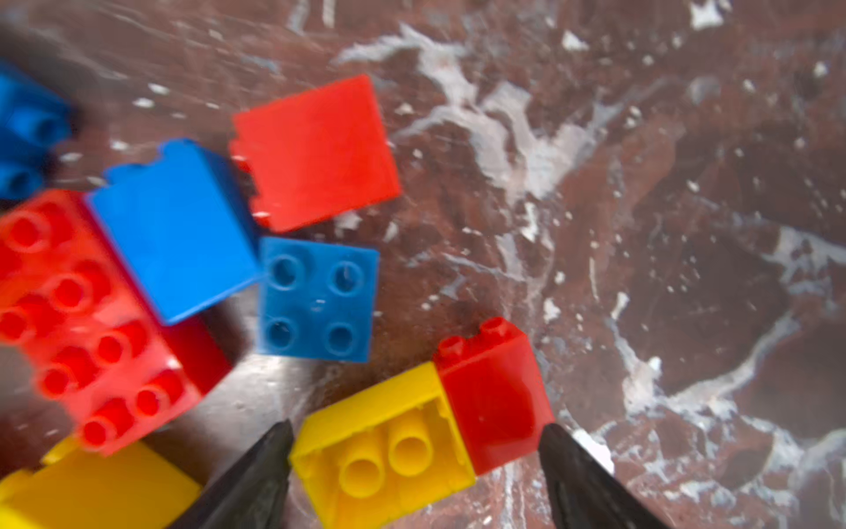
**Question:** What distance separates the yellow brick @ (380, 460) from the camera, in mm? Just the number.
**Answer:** 88

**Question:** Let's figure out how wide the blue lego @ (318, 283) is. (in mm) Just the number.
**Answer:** 31

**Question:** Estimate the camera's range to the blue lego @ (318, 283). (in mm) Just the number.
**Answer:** 84

